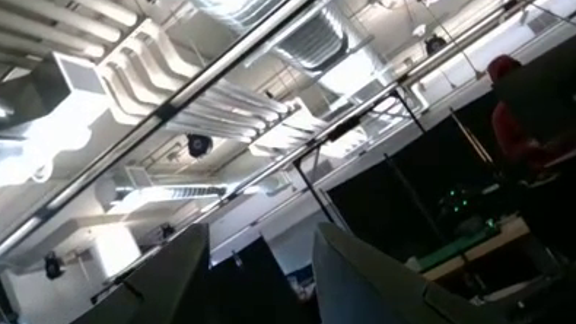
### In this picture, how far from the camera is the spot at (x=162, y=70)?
about 3.4 m

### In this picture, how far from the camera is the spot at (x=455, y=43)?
about 5.0 m

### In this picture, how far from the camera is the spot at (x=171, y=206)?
about 5.4 m

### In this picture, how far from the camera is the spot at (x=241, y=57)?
about 3.3 m

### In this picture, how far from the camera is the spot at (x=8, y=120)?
about 2.6 m

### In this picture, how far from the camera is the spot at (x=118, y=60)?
about 3.4 m

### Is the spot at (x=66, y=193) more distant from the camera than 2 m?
yes

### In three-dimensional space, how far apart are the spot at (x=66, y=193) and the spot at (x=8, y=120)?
about 1.2 m

